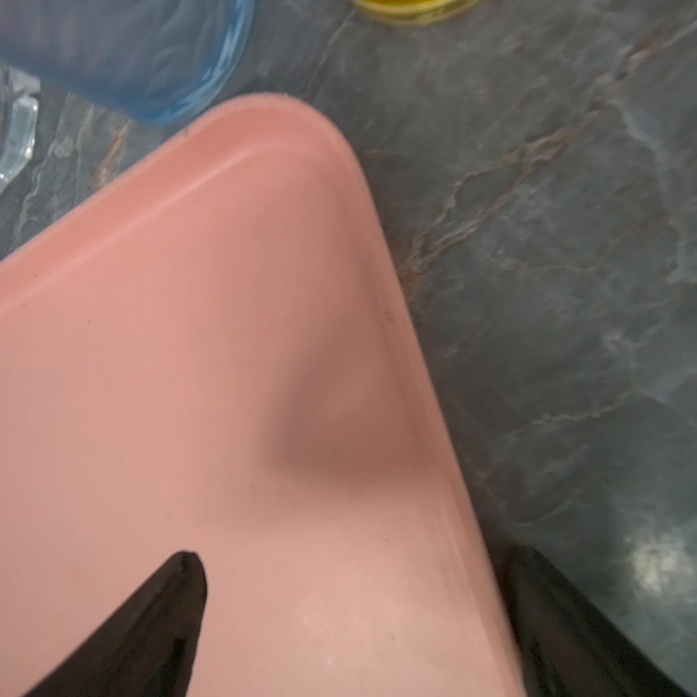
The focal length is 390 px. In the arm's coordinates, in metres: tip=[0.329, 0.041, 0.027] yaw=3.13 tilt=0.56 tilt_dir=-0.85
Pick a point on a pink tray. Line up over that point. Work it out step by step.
Pink tray: pixel (169, 388)
Where the gripper would land: (369, 536)
Offset right in the image: about -0.068 m
Offset up in the image: about 0.035 m
Image right, in the arm's axes = (cos(yaw), sin(yaw)) = (cos(3.13), sin(3.13)) = (-1.000, 0.012)
Image up, in the arm's axes = (-sin(yaw), cos(yaw)) = (-0.012, -1.000)
Move = offset right * image right + offset up * image up = -0.068 * (-1.000, 0.012) + 0.035 * (-0.012, -1.000) = (0.068, -0.036) m
Goal = tip + move = (0.329, 0.041) + (0.068, -0.036) = (0.397, 0.005) m
Distance to move = sqrt(0.068^2 + (-0.036)^2) = 0.077 m
Lined up before moving (within 0.02 m)? 0.077 >= 0.02, so no
